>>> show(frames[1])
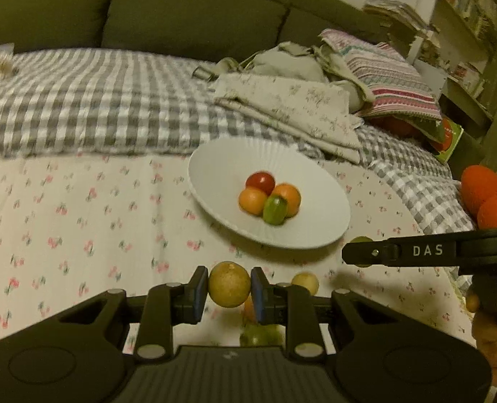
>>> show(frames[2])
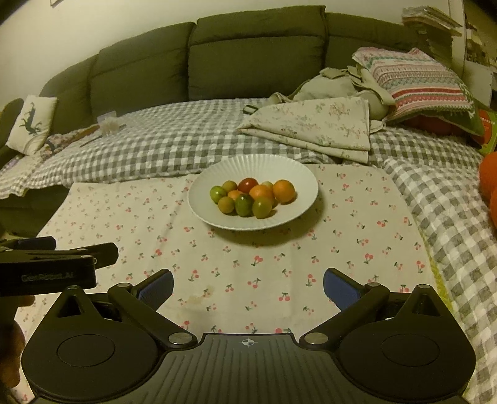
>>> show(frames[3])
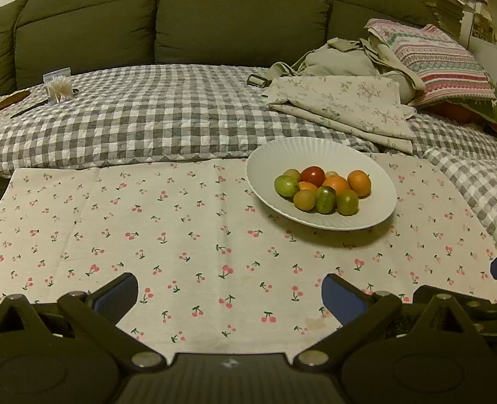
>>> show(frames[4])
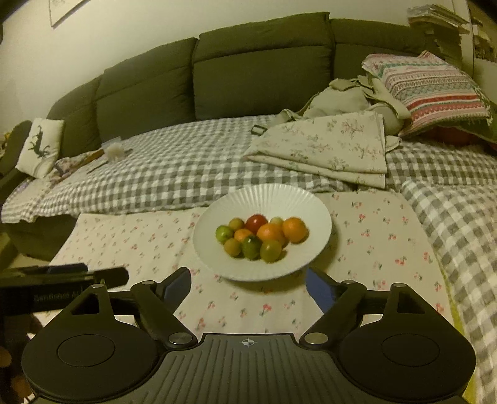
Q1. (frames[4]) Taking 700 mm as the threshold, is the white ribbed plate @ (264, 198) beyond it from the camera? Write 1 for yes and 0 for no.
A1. 0

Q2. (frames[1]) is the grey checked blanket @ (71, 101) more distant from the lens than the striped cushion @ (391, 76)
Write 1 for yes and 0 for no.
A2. 0

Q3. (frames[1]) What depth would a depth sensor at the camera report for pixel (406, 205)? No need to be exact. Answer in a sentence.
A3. Its depth is about 425 mm.

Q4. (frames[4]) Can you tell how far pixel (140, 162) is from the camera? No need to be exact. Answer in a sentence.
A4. Its depth is about 580 mm.

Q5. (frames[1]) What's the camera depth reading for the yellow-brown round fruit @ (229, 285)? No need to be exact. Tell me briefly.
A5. 140 mm.

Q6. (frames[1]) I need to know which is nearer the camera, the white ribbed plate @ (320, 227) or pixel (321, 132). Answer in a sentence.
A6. The white ribbed plate @ (320, 227) is nearer.

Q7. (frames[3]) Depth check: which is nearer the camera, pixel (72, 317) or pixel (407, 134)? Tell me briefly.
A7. Looks like pixel (72, 317).

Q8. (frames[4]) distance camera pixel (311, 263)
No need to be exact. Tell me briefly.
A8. Roughly 321 mm.

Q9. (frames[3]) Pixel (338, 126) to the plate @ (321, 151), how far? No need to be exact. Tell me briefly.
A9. Straight line: 85 mm.

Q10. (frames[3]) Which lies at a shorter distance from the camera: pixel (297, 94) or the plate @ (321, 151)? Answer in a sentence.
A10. The plate @ (321, 151) is the nearer one.

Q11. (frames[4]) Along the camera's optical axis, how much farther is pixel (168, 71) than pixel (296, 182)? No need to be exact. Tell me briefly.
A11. Around 406 mm deeper.

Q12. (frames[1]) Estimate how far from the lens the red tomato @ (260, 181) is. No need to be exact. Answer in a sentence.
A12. It's 336 mm away.

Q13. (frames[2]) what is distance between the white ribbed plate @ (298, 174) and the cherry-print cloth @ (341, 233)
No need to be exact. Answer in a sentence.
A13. I'd say 135 mm.

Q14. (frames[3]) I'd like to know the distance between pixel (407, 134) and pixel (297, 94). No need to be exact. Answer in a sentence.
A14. The distance is about 241 mm.

